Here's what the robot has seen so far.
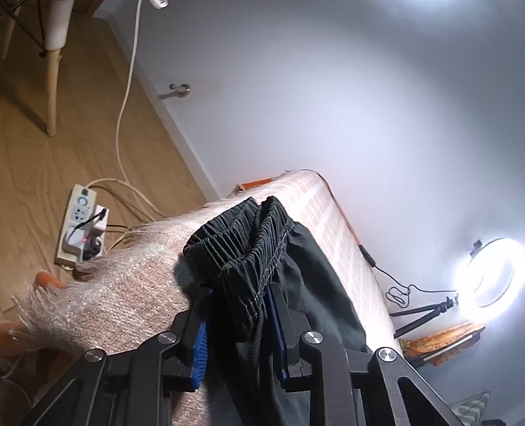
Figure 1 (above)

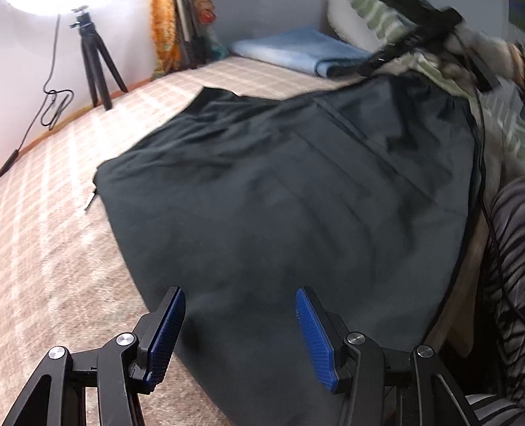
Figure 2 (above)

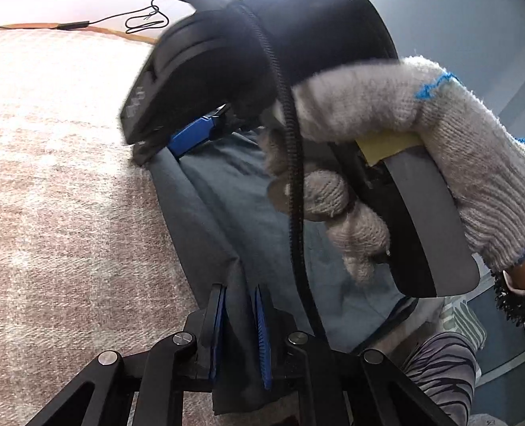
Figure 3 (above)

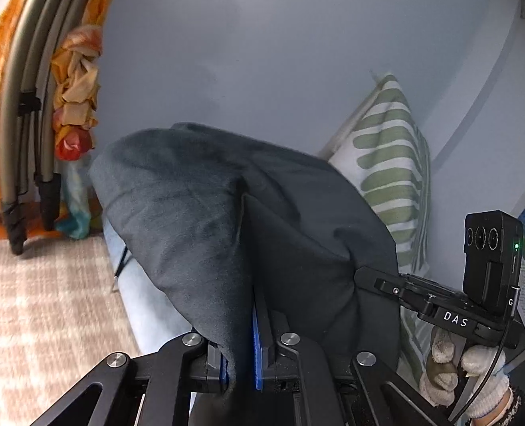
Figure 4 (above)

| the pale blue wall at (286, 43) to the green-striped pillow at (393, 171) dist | 13.1 inches |
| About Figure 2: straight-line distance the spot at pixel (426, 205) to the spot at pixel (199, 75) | 16.9 inches |
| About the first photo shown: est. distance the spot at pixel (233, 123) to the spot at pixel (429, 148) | 21.0 inches |
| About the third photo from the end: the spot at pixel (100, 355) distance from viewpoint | 2.2 inches |
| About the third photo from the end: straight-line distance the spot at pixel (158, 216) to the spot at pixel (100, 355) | 4.6 inches |
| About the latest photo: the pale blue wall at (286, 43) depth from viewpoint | 10.5 inches |
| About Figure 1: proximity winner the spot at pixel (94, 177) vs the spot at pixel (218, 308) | the spot at pixel (218, 308) |
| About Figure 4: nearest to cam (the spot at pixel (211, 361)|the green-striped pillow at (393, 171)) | the spot at pixel (211, 361) |
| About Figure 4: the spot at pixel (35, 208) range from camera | 7.6 inches |
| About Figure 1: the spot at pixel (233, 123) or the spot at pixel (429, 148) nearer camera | the spot at pixel (429, 148) |
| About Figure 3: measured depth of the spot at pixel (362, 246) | 3.4 inches |
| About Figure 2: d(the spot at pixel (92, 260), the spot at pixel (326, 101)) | 11.3 inches |
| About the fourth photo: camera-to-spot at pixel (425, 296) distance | 5.8 inches |
